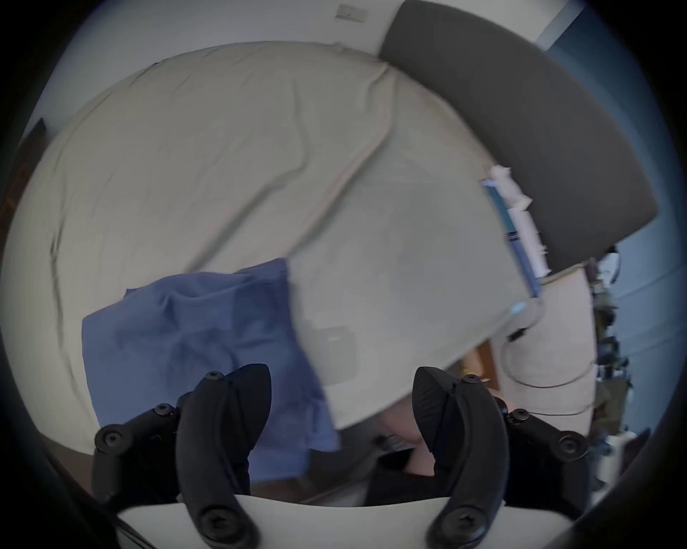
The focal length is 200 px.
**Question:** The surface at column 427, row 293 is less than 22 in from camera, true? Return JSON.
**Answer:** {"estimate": true}

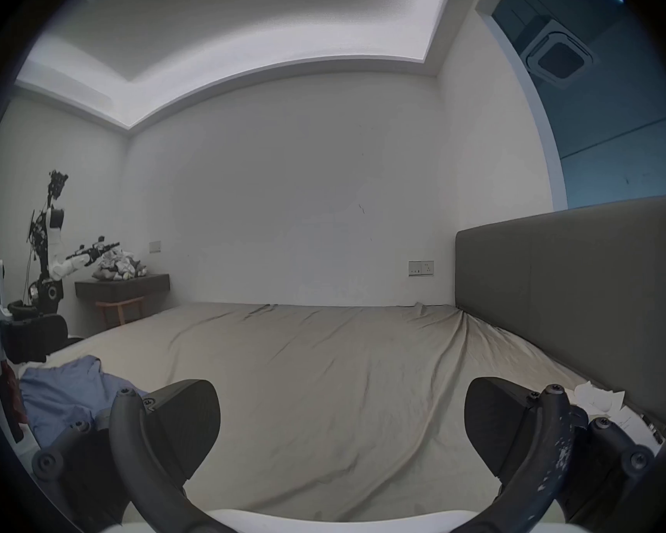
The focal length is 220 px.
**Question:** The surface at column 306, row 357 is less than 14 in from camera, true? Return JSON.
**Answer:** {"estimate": false}

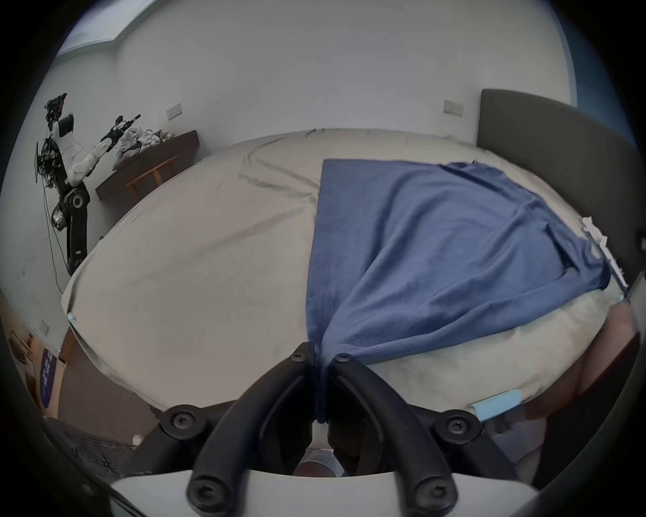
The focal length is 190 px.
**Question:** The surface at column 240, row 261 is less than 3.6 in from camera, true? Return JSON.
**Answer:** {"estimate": false}

